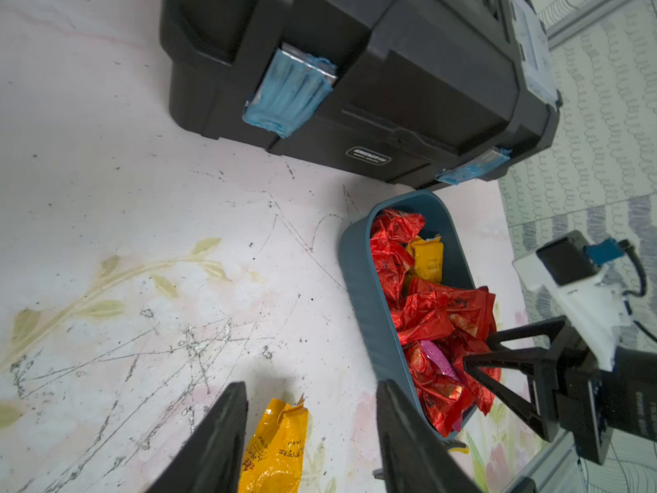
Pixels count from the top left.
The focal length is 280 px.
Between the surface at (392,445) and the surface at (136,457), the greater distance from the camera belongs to the surface at (136,457).
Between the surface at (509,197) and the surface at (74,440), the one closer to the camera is the surface at (74,440).
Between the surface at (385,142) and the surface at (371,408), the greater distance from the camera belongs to the surface at (371,408).
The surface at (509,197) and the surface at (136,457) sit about 80.4 centimeters from each other.
